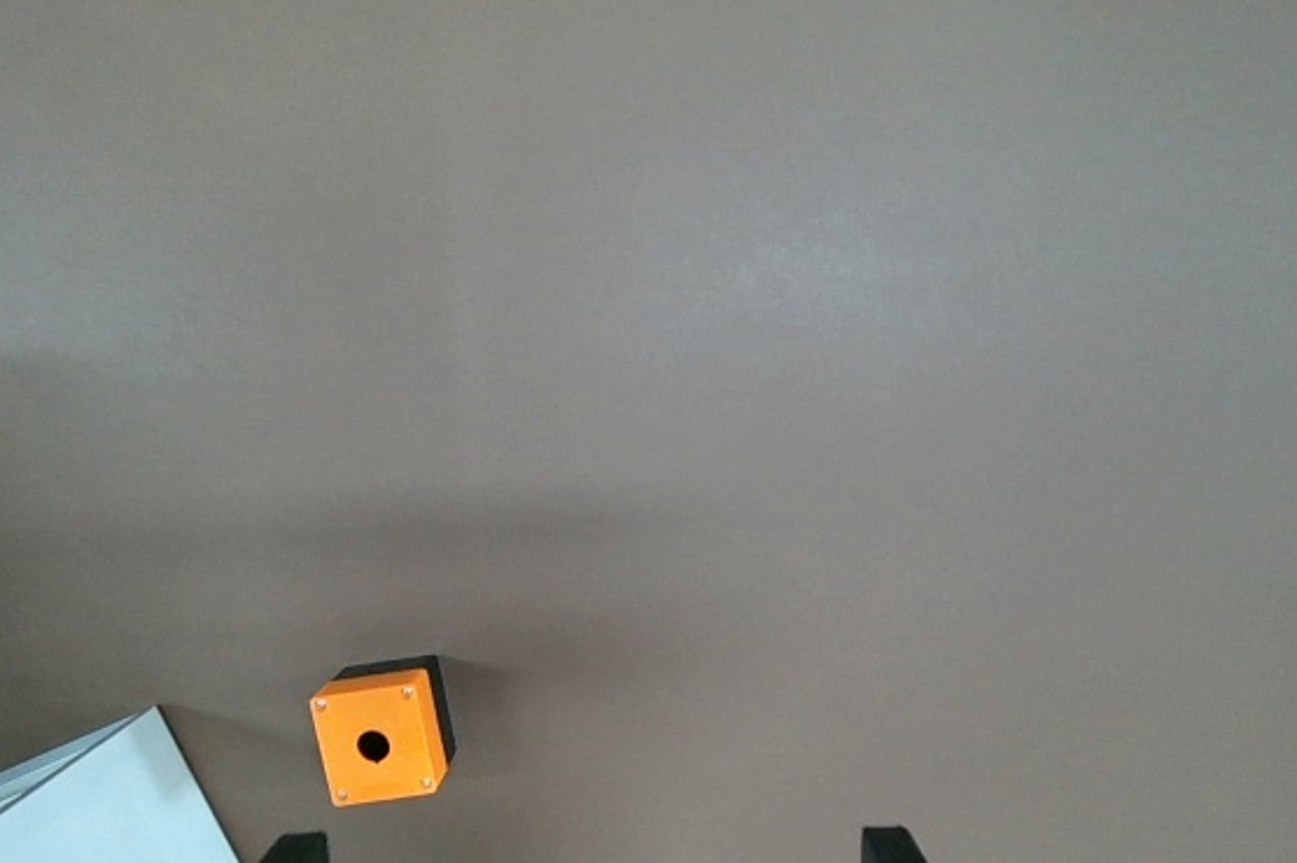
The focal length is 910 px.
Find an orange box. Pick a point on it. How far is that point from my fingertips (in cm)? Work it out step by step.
Where the fingertips would meet: pixel (596, 843), depth ≈ 16.4 cm
Orange box: pixel (383, 731), depth ≈ 59.3 cm
Ahead = object depth - fingertip depth = 59.3 - 16.4 = 42.9 cm
Right of the fingertips ≈ -16.9 cm
Down from the fingertips ≈ 8.3 cm
Total distance = √(ahead² + right² + down²) = √(42.9² + (-16.9)² + 8.3²) = 46.8 cm
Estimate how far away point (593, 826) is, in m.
0.672
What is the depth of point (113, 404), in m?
0.623
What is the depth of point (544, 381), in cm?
61.8
